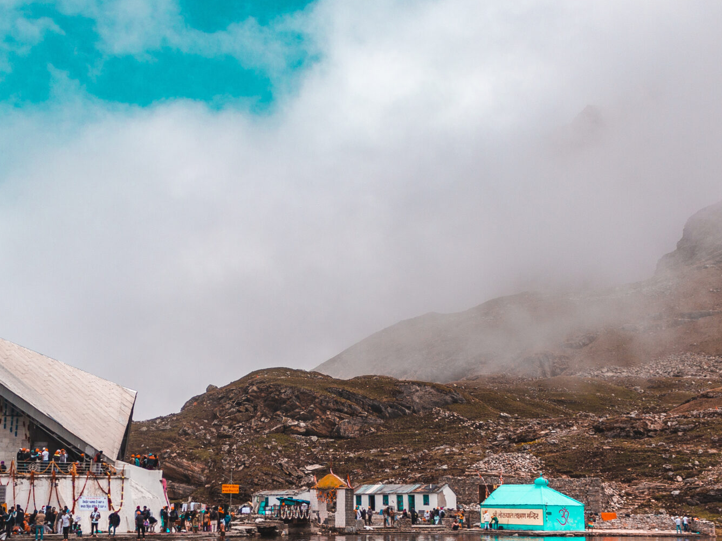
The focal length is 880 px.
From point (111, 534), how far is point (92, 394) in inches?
769

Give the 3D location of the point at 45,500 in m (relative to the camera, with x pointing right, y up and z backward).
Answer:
(-16.94, -12.36, -45.96)

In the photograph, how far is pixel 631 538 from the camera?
57.9 meters

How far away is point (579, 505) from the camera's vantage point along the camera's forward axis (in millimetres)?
66325

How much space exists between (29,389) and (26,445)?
11.8ft

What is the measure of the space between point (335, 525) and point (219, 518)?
355 inches

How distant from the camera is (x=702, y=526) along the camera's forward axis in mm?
64884

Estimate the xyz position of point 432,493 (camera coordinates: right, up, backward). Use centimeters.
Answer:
(637, -2030, -7966)

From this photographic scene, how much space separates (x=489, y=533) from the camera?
61.2 meters

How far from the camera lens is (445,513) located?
74.7m

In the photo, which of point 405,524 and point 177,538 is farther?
point 405,524

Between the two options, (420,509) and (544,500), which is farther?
(420,509)

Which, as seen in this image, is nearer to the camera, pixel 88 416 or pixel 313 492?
pixel 88 416

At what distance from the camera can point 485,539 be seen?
54.1 m

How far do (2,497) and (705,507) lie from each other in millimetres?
60978

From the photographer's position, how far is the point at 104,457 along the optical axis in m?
49.3

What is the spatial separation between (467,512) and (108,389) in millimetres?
29990

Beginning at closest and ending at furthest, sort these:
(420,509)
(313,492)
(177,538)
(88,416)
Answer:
(177,538)
(88,416)
(313,492)
(420,509)

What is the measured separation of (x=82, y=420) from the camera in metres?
54.8

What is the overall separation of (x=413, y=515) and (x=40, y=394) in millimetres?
33860

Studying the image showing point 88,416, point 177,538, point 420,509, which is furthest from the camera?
point 420,509

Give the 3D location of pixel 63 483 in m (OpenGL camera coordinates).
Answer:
(-16.12, -11.58, -46.48)

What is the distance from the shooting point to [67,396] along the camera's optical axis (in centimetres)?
5834
